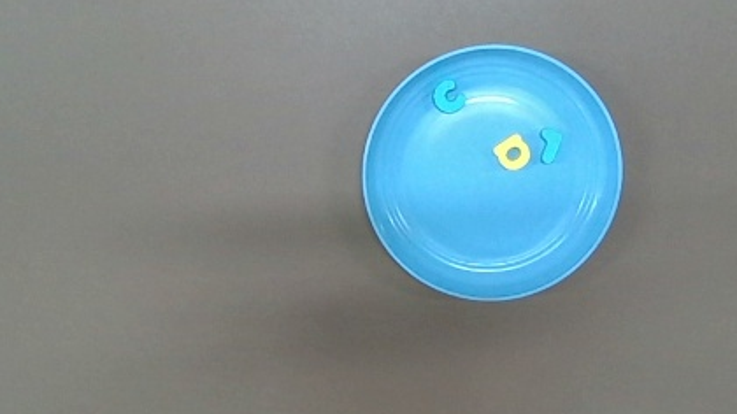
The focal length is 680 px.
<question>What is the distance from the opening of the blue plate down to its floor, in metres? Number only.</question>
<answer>0.02</answer>
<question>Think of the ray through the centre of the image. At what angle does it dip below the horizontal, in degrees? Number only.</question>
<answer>78</answer>
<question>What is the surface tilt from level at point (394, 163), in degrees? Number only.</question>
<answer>23</answer>
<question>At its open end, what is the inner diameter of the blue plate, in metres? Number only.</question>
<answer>0.19</answer>
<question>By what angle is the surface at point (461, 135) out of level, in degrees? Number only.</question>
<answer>1</answer>
